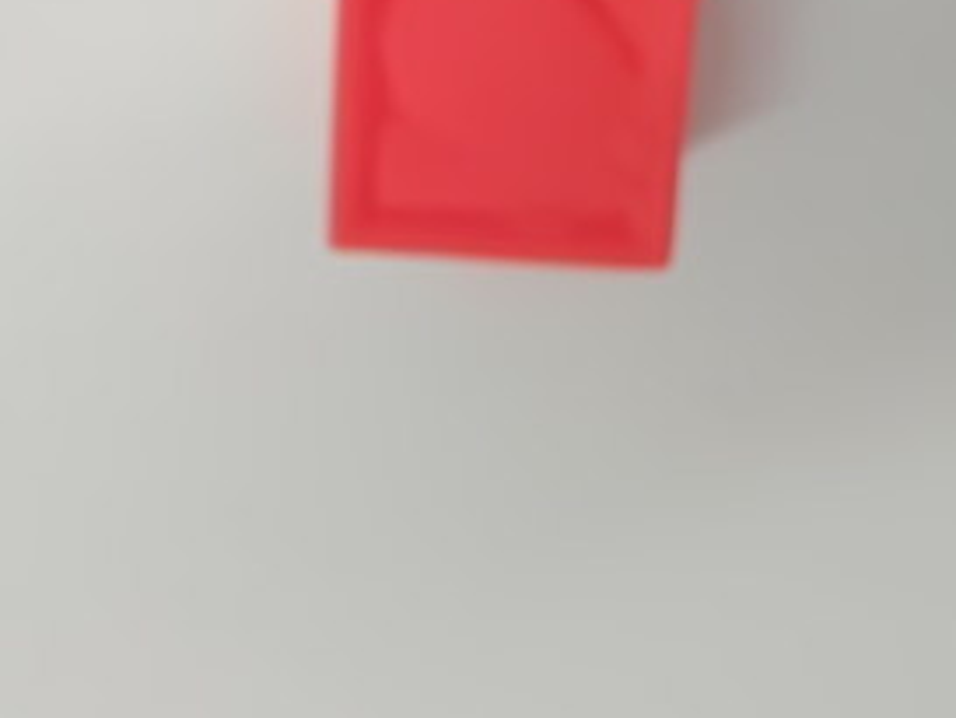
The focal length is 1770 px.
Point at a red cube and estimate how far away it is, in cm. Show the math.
Position in the image: (520, 15)
Edge pixels: (342, 57), (688, 80)
Span in pixels = sqrt((688 - 342)^2 + (80 - 57)^2) = 347 px
Actual span ≈ 5.3 cm
Distance from the camera = focal length * actual span / span in pixels = 1770 * 5.3 / 347 = 27.0 cm
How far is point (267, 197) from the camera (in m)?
0.331
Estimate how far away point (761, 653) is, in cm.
35.8
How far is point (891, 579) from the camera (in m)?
0.353
